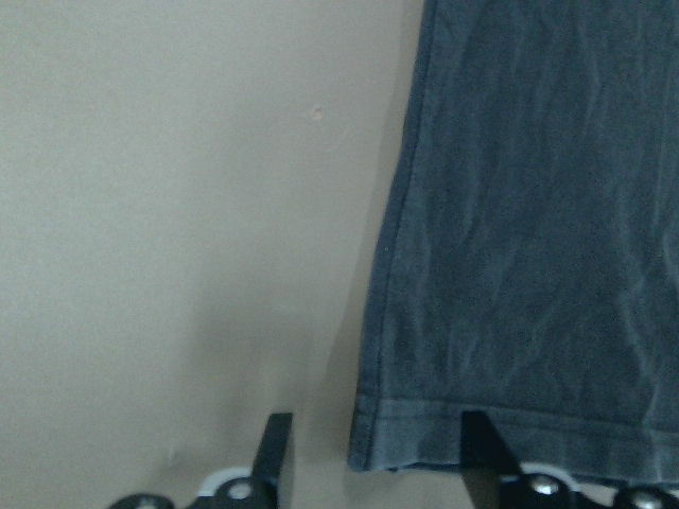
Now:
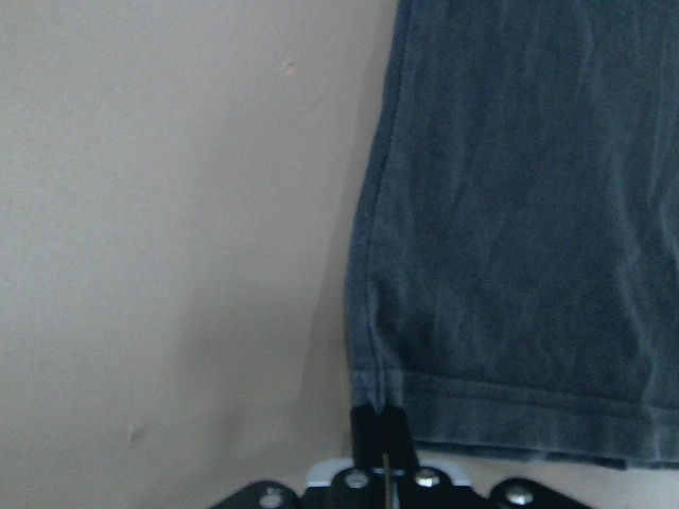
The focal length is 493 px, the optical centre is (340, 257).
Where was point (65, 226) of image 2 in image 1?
[109, 261]
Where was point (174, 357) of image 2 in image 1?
[204, 385]
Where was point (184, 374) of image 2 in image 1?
[213, 401]
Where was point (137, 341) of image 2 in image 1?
[171, 369]
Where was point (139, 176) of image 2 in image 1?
[177, 215]
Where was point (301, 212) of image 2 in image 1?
[324, 249]
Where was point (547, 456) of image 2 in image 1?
hidden
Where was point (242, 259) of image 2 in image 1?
[268, 293]
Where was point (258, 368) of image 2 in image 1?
[280, 395]
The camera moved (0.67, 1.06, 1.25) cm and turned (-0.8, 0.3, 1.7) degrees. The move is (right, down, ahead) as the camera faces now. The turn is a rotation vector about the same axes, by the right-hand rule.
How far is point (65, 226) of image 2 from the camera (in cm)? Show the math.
Same point in image 1: (109, 261)
Lens distortion: small
Without the rotation = (109, 261) rotated by (0.8, -0.3, -1.7) degrees = (106, 261)
Disparity in x = 106 − 65 = 41 px
Pixels from centre = 106 − 340 = -234 px
Depth = (focal length × move right − pixels from centre × move ahead) / disparity = (493 × 0.67 − (-234) × 1.25) / 41 = (330.31 − (-292.5)) / 41 = 622.81 / 41 = 15.2 cm
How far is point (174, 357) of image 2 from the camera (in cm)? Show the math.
Same point in image 1: (204, 385)
Lens distortion: small
Without the rotation = (204, 385) rotated by (0.8, -0.3, -1.7) degrees = (205, 382)
Disparity in x = 205 − 174 = 31 px
Pixels from centre = 205 − 340 = -135 px
Depth = (focal length × move right − pixels from centre × move ahead) / disparity = (493 × 0.67 − (-135) × 1.25) / 31 = (330.31 − (-168.75)) / 31 = 499.06 / 31 = 16.1 cm
